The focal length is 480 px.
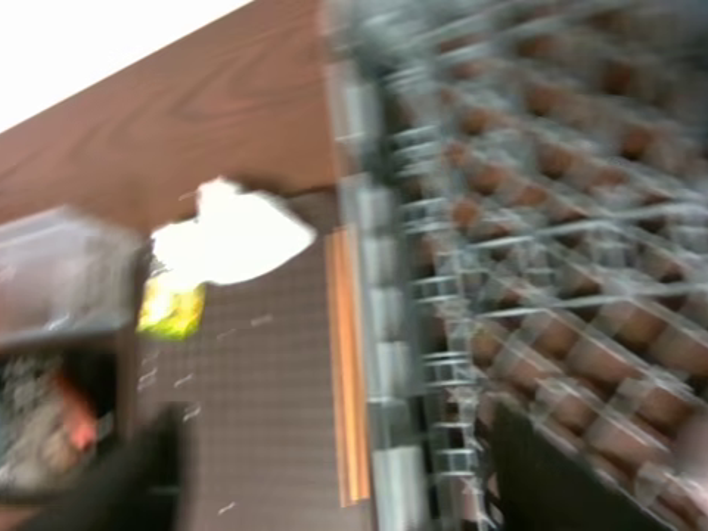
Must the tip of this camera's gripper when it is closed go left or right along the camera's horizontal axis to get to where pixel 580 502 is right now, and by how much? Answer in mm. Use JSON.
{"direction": "right", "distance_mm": 34}

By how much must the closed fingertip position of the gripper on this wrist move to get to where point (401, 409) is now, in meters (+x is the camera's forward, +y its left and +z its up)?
(0.242, -0.036, -0.066)

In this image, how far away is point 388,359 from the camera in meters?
0.333

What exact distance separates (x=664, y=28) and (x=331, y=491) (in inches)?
17.69

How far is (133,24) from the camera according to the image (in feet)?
1.886

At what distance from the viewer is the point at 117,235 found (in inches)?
22.01

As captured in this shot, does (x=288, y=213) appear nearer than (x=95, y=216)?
Yes

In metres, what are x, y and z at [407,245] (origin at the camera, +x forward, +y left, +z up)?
(0.407, -0.045, 0.017)

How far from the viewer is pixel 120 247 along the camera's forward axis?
56.0 cm

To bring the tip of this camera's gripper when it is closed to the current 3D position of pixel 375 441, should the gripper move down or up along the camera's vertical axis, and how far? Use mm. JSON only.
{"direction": "down", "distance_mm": 79}

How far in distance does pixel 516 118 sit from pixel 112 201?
50.1cm

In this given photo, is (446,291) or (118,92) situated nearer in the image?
(446,291)

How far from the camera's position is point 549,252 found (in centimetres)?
36.1

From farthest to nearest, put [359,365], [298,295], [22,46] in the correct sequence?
[22,46]
[298,295]
[359,365]

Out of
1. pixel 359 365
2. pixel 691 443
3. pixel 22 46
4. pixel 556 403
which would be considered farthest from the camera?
pixel 22 46

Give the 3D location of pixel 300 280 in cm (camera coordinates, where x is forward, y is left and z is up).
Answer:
(46.7, 5.3, -1.5)

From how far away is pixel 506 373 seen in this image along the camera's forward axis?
36.6cm

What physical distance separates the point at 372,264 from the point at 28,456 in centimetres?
56.1

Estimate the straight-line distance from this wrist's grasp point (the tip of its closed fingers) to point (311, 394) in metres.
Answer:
0.359

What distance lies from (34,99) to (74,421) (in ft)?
1.569

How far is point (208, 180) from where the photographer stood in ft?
1.783

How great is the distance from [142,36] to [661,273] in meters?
0.623

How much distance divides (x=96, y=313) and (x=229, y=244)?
7.05 inches

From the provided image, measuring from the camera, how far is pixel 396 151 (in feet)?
1.398

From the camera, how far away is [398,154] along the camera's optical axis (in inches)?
16.73

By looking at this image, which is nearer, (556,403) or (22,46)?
(556,403)

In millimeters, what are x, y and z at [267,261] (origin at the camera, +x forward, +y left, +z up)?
(477, 86, 4)
